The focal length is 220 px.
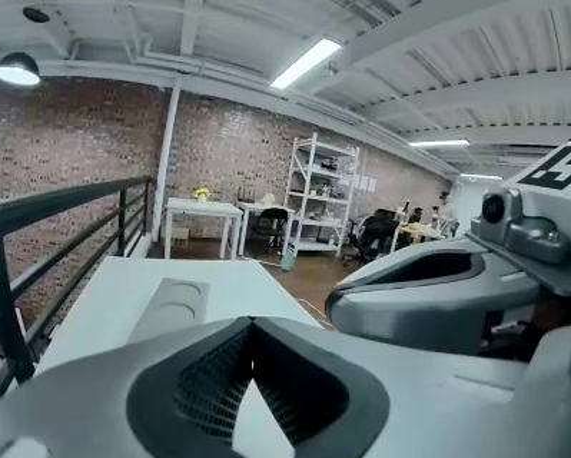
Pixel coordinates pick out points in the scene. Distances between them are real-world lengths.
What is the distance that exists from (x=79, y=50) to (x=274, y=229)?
4.508 metres

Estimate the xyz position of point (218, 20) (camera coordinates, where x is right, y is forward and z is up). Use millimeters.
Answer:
(-703, 1825, 2466)

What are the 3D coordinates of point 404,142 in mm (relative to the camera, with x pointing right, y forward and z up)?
(2692, 4418, 1868)

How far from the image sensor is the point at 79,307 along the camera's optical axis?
0.352 meters

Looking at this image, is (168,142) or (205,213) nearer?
(205,213)

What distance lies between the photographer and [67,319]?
1.004 feet

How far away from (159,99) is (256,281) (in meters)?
3.294

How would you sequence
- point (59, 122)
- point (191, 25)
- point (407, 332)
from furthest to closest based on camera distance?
1. point (59, 122)
2. point (191, 25)
3. point (407, 332)

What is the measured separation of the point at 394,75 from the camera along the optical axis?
2662mm

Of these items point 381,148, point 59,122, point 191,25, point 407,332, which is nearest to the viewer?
point 407,332

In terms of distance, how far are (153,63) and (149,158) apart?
1373 mm

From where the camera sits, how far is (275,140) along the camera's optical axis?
11.686ft

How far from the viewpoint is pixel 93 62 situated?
5.940ft

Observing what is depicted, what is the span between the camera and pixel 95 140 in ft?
7.404

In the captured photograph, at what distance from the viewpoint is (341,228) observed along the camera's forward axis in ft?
13.212

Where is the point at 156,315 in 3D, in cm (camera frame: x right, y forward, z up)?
(-23.1, 34.3, -16.5)

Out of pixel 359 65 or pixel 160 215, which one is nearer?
pixel 359 65

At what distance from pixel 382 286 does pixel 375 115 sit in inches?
183.63

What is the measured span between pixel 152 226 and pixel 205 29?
2.869 m

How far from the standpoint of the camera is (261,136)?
3428mm

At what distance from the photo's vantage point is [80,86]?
192.8cm

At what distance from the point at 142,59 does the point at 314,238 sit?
4196 millimetres

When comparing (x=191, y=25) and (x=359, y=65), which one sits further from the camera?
(x=359, y=65)
